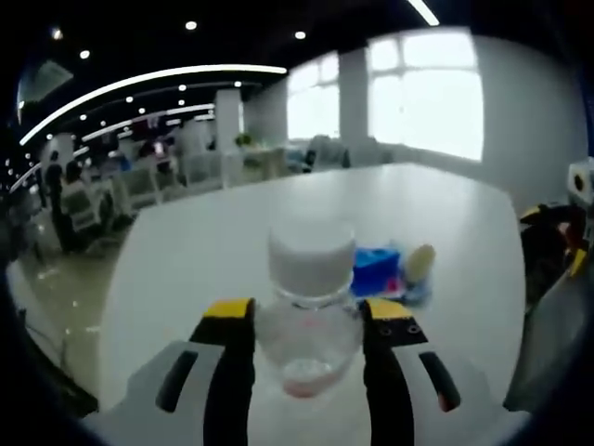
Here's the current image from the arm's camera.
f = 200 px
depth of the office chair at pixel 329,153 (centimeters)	243.1
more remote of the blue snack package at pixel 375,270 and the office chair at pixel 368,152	office chair
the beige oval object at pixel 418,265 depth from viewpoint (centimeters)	28.4
